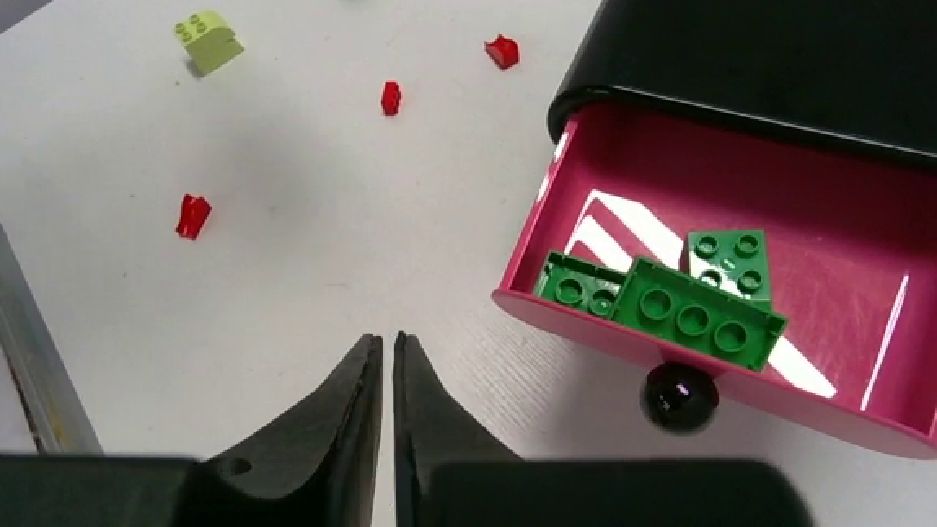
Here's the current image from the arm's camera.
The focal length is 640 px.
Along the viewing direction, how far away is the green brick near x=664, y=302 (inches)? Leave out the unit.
10.6

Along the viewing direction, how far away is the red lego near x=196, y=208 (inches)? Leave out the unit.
20.8

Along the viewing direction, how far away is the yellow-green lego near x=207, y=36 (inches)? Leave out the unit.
23.3

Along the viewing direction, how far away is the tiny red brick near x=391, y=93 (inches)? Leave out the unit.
21.2

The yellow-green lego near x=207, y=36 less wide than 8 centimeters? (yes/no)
Yes.

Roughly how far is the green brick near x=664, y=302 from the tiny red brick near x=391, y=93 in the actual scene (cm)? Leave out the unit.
34.0

